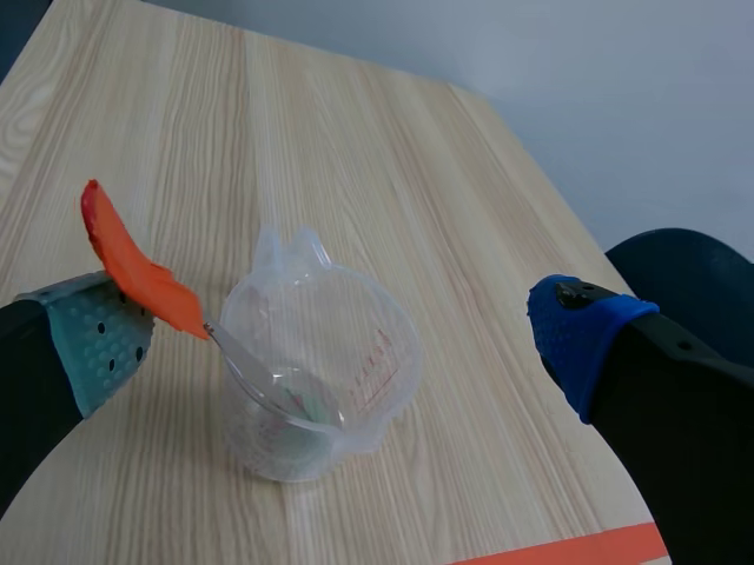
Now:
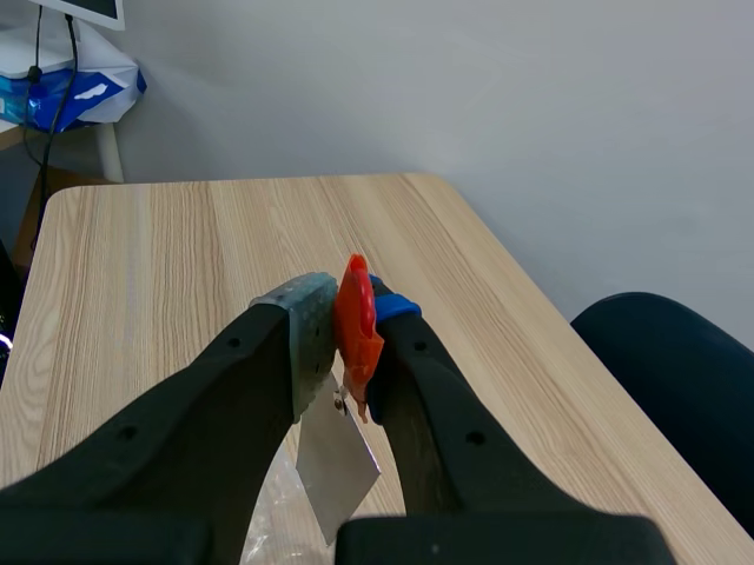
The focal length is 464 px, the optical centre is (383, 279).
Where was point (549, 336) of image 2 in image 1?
[582, 257]
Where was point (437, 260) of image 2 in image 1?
[474, 163]
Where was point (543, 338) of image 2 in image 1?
[576, 257]
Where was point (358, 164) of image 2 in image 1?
[400, 67]
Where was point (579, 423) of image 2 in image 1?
hidden
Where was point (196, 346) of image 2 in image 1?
[207, 160]
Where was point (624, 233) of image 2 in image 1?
[659, 197]
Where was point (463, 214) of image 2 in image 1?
[504, 134]
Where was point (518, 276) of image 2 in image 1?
[555, 199]
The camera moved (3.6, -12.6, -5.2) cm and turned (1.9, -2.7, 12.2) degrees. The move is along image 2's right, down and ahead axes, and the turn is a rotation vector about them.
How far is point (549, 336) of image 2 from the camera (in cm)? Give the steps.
Match in image 1: (582, 257)
Lens distortion: small
Corrected for the turn = (582, 257) rotated by (-1.9, 2.7, -12.2) degrees = (600, 227)
Parallax in y = 227 - 336 = -109 px
Pixels from centre = 227 - 279 = -52 px
Depth = (focal length * move down - pixels from centre * move ahead) / parallax = (464 * (-12.6) - (-52) * (-5.2)) / (-109) = (-5846.4 - 270.4) / (-109) = -6116.8 / (-109) = 56.1 cm
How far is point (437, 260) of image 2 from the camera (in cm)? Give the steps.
Match in image 1: (474, 163)
Lens distortion: small
Corrected for the turn = (474, 163) rotated by (-1.9, 2.7, -12.2) degrees = (471, 159)
Parallax in y = 159 - 260 = -101 px
Pixels from centre = 159 - 279 = -120 px
Depth = (focal length * move down - pixels from centre * move ahead) / parallax = (464 * (-12.6) - (-120) * (-5.2)) / (-101) = (-5846.4 - 624) / (-101) = -6470.4 / (-101) = 64.1 cm
